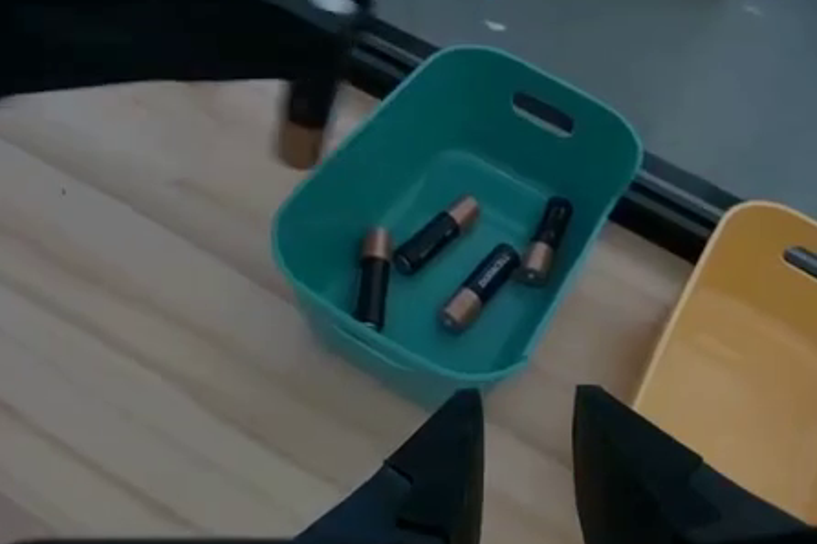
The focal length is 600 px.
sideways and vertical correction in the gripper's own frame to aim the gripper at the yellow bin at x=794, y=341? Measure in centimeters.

right: 15.3 cm / down: 6.3 cm

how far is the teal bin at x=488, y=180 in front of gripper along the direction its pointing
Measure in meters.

0.216 m

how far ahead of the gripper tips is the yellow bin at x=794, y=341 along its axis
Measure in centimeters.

17.1 cm

